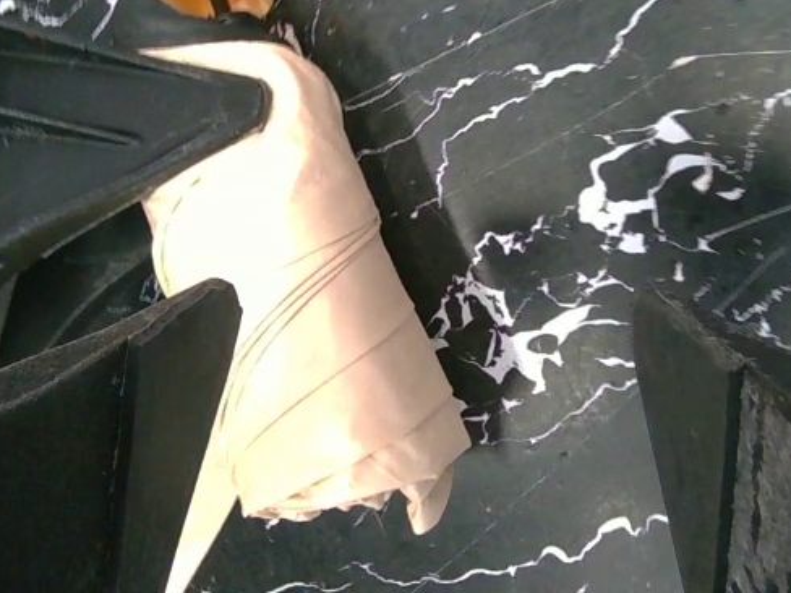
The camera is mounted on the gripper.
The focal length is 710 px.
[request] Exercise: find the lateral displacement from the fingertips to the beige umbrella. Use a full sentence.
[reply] The lateral shift required before the jaws line up with the beige umbrella is 2.4 cm left.
